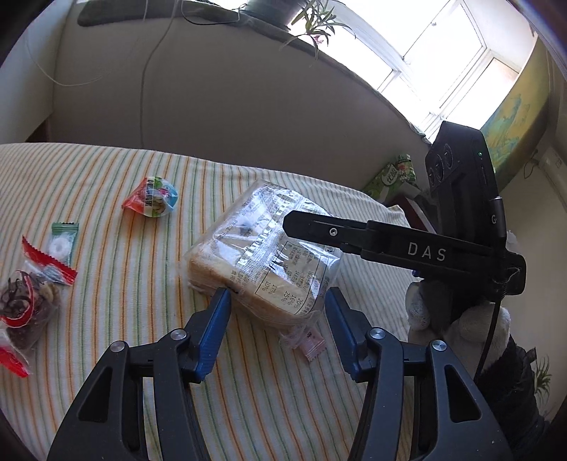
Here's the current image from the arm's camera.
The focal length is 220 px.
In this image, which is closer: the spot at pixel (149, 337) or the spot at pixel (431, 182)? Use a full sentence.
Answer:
Of the spot at pixel (431, 182) and the spot at pixel (149, 337), the one nearer the lens is the spot at pixel (149, 337).
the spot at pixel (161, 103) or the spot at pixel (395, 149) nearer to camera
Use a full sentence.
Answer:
Measured from the camera, the closer of the spot at pixel (161, 103) and the spot at pixel (395, 149) is the spot at pixel (161, 103).
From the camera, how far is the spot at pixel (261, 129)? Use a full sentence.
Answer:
The scene depth at the spot at pixel (261, 129) is 21.4 inches.
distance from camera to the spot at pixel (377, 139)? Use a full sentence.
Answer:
The distance from the camera to the spot at pixel (377, 139) is 26.6 inches.
